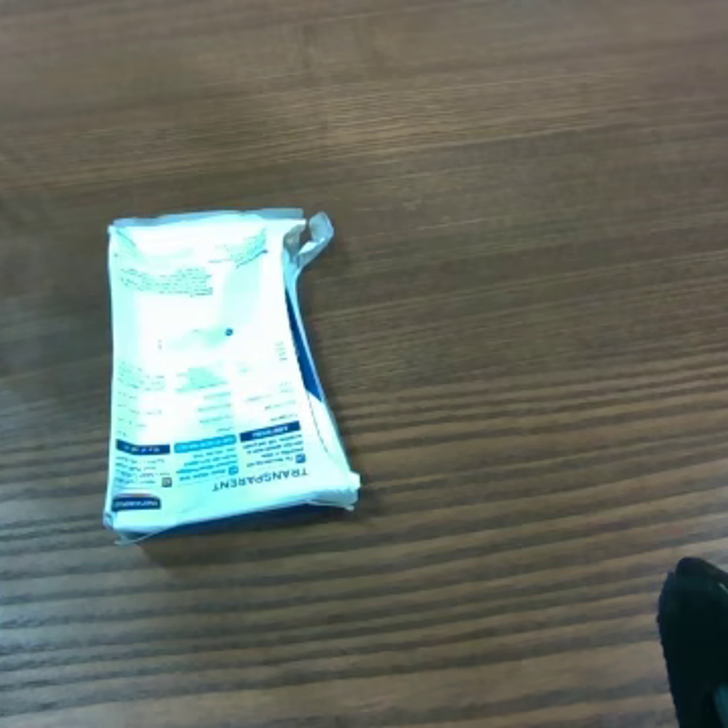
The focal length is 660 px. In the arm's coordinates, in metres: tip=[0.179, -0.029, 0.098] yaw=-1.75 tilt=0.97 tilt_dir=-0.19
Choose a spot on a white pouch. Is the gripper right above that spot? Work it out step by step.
White pouch: at (227, 451)
Going straight down, the gripper lands at: (321, 670)
Error right in the image ≈ -0.031 m
Error up in the image ≈ 0.064 m
Image right, in the arm's axes = (cos(yaw), sin(yaw)) = (cos(-1.75), sin(-1.75)) = (-0.178, -0.984)
Image up, in the arm's axes = (-sin(yaw), cos(yaw)) = (0.984, -0.178)
Move = error right · image right + error up · image up = -0.031 · (-0.178, -0.984) + 0.064 · (0.984, -0.178) = (0.068, 0.019) m
Target = tip + move = (0.179, -0.029) + (0.068, 0.019) = (0.247, -0.010) m
Distance to move = √(0.068² + 0.019²) = 0.071 m
Lined up (within 0.02 m)? 0.071 ≥ 0.02, so no
